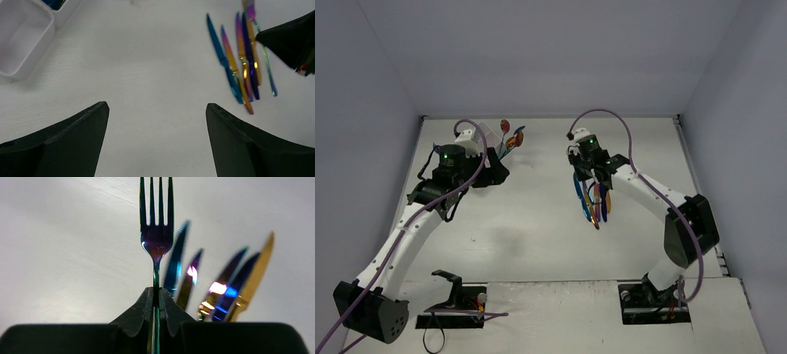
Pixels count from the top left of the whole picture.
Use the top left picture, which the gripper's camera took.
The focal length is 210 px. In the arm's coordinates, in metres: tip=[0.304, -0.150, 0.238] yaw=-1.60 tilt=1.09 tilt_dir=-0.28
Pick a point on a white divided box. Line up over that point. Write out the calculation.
White divided box: at (17, 26)
Where the gripper would land: (104, 110)
Offset right in the picture ≈ -0.129 m
Offset up in the picture ≈ 0.114 m
Picture right, in the arm's axes = (cos(yaw), sin(yaw)) = (cos(-1.60), sin(-1.60)) = (-0.029, -1.000)
Picture up, in the arm's axes = (-sin(yaw), cos(yaw)) = (1.000, -0.029)
Move = offset right × picture right + offset up × picture up = -0.129 × (-0.029, -1.000) + 0.114 × (1.000, -0.029) = (0.118, 0.126) m
New position = tip + move = (0.304, -0.150) + (0.118, 0.126) = (0.422, -0.024) m
Length of the move = √(0.118² + 0.126²) = 0.173 m
Lined up already (within 0.02 m)? 0.173 ≥ 0.02, so no
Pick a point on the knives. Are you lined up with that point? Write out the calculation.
Knives: at (241, 50)
Where the gripper would land: (104, 110)
Offset right in the picture ≈ 0.300 m
Offset up in the picture ≈ 0.142 m
Picture right, in the arm's axes = (cos(yaw), sin(yaw)) = (cos(-1.60), sin(-1.60)) = (-0.029, -1.000)
Picture up, in the arm's axes = (-sin(yaw), cos(yaw)) = (1.000, -0.029)
Move = offset right × picture right + offset up × picture up = 0.300 × (-0.029, -1.000) + 0.142 × (1.000, -0.029) = (0.133, -0.304) m
New position = tip + move = (0.304, -0.150) + (0.133, -0.304) = (0.437, -0.454) m
Length of the move = √(0.133² + (-0.304)²) = 0.332 m
Lined up (within 0.02 m)? 0.332 ≥ 0.02, so no
